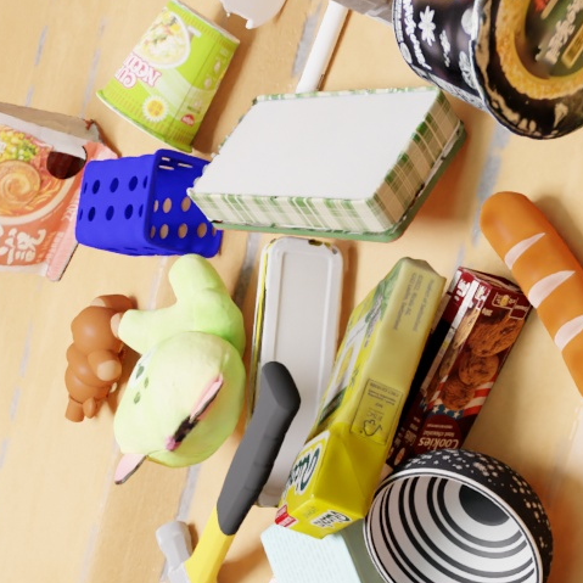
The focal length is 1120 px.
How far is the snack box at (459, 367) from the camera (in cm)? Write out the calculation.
Endpoints: (471, 268), (392, 468)
True size ≈ 14.5 cm
Apparent size = √((471 − 392)² + (468 − 268)²) = 215 px
Distance from the camera = focal length × true size / apparent size = 1120 × 14.5 / 215 = 75.5 cm
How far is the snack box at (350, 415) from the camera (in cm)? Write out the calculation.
Endpoints: (420, 260), (311, 536)
True size ≈ 20.0 cm
Apparent size = √((420 − 311)² + (536 − 260)²) = 297 px
Distance from the camera = focal length × true size / apparent size = 1120 × 20.0 / 297 = 75.4 cm
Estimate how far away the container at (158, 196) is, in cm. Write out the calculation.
Endpoints: (74, 231), (222, 231)
True size ≈ 13.2 cm
Apparent size = 222 − 74 = 148 px
Distance from the camera = focal length × true size / apparent size = 1120 × 13.2 / 148 = 99.9 cm
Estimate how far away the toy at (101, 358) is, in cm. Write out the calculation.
Endpoints: (100, 295), (94, 417)
True size ≈ 11.6 cm
Apparent size = √((100 − 94)² + (417 − 295)²) = 122 px
Distance from the camera = focal length × true size / apparent size = 1120 × 11.6 / 122 = 106.5 cm
